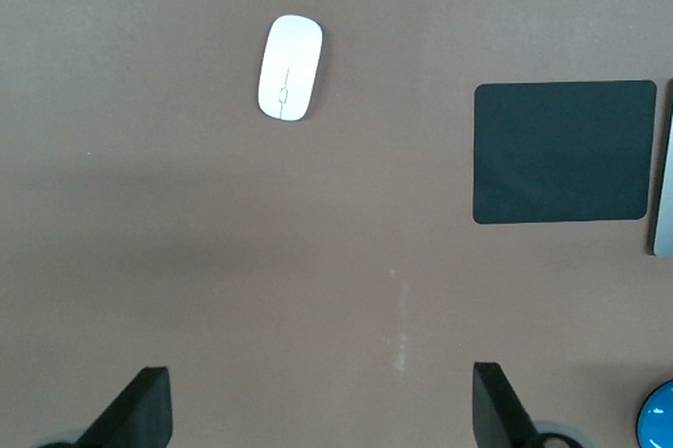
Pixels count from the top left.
Input: How far does the arm still need to advance before the fingertips are even with the white mouse?
Options: 0.403 m | 0.728 m
Output: 0.403 m
Input: How far must I translate sideways so my jaws align with the white mouse?
Options: 0.057 m to the left | 0.057 m to the right
Output: 0.057 m to the left
Input: From the wrist camera's point of view, how high or low is the white mouse relative to the gripper's aim?
Options: 0.179 m up | 0.179 m down
Output: 0.179 m up
